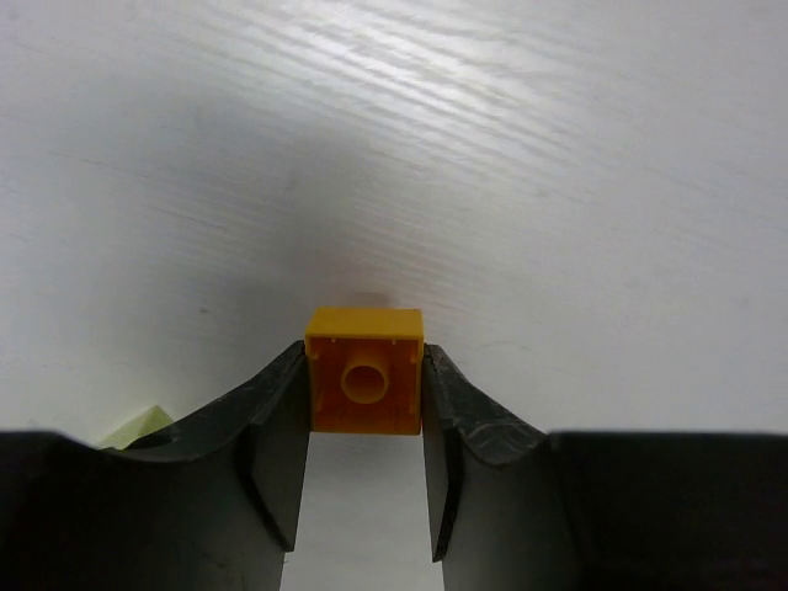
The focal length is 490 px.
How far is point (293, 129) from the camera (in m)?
0.143
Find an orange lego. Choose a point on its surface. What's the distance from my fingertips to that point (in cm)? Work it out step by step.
Where the fingertips would meet: pixel (367, 354), depth ≈ 14.9 cm
Orange lego: pixel (365, 351), depth ≈ 13.1 cm
Forward = object depth - fingertip depth = 13.1 - 14.9 = -1.8 cm
Right of the fingertips ≈ 0.0 cm
Down from the fingertips ≈ -0.3 cm
Straight-line distance = √(forward² + right² + down²) = √((-1.8)² + 0.0² + (-0.3)²) = 1.8 cm
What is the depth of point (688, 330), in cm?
17.9
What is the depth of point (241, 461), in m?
0.075
